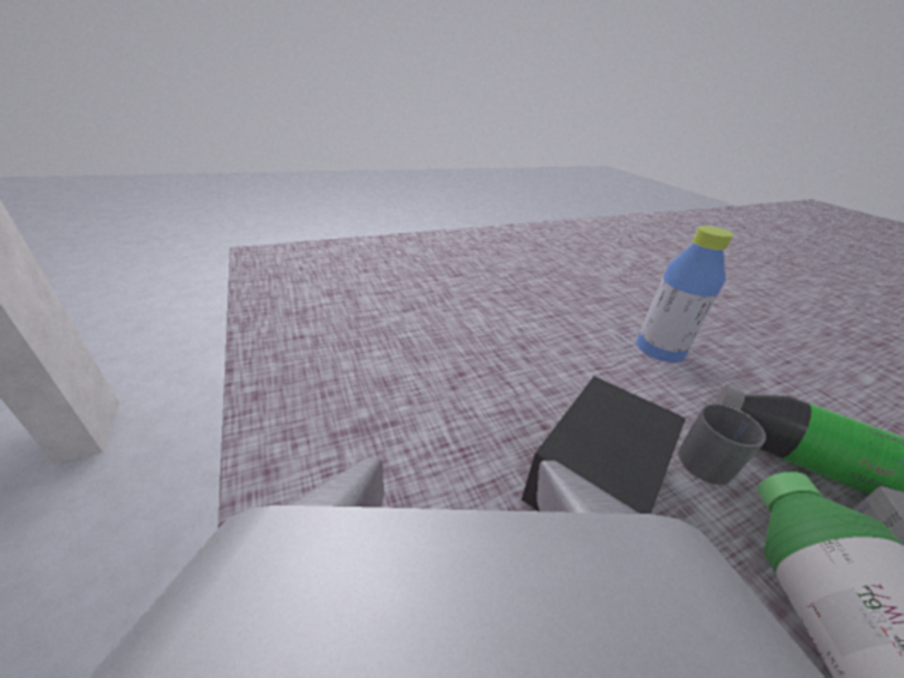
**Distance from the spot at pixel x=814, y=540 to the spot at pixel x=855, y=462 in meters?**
0.119 m.

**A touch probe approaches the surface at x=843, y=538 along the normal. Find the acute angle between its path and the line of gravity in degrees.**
29°.

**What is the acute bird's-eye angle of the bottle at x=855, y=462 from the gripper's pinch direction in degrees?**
33°.

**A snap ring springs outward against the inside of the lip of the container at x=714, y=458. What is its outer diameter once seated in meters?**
0.039 m.

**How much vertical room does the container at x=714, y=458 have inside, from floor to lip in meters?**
0.040 m.

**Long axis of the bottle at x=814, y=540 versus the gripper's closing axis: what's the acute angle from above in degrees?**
87°.

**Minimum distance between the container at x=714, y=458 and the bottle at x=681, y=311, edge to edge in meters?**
0.116 m.

